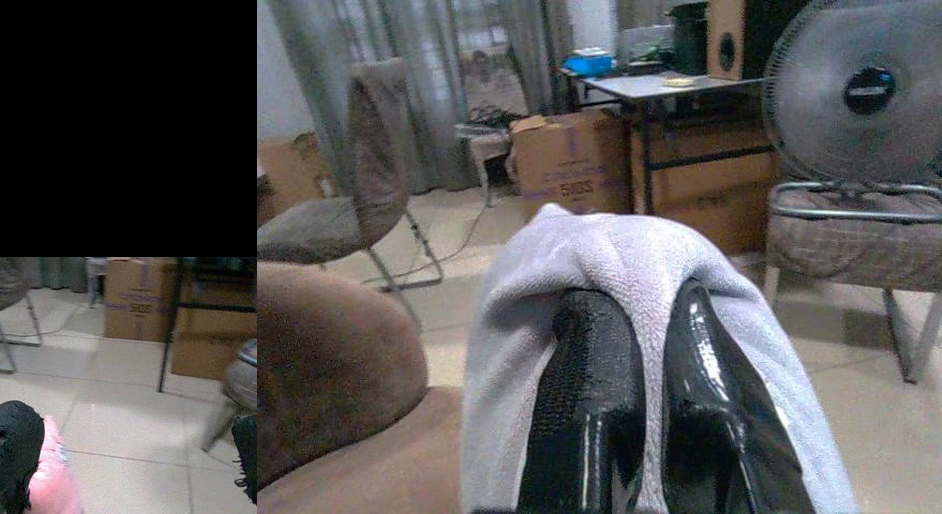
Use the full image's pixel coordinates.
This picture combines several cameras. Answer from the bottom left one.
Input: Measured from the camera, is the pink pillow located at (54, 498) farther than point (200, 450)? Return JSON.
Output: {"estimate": false}
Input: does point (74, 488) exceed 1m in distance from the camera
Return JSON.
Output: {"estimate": false}
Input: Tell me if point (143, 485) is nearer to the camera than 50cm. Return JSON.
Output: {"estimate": false}
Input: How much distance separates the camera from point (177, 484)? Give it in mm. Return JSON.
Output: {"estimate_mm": 1024}
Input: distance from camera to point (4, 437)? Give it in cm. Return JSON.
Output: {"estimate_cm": 7.3}
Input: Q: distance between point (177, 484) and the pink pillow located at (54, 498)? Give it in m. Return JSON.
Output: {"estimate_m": 0.504}
